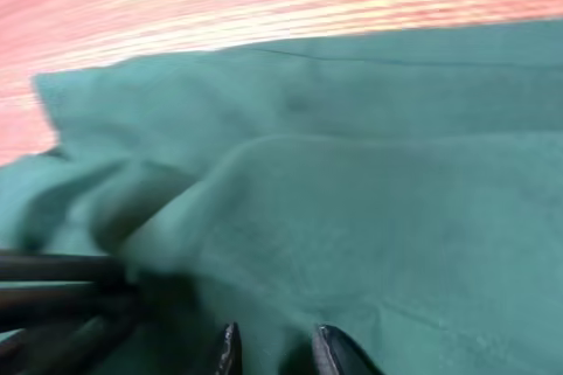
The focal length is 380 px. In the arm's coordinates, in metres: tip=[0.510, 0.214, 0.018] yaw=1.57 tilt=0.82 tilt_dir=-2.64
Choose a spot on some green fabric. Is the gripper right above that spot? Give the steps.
Green fabric: pixel (389, 185)
Going straight down, the gripper lands at: (325, 335)
Offset right in the image ≈ 0.023 m
Offset up in the image ≈ 0.046 m
Image right, in the arm's axes = (cos(yaw), sin(yaw)) = (cos(1.57), sin(1.57)) = (0.001, 1.000)
Image up, in the arm's axes = (-sin(yaw), cos(yaw)) = (-1.000, 0.001)
Move = offset right × image right + offset up × image up = 0.023 × (0.001, 1.000) + 0.046 × (-1.000, 0.001) = (-0.046, 0.023) m
Target = tip + move = (0.510, 0.214) + (-0.046, 0.023) = (0.464, 0.237) m
Length of the move = √((-0.046)² + 0.023²) = 0.051 m
Lined up (within 0.02 m)? 0.051 ≥ 0.02, so no
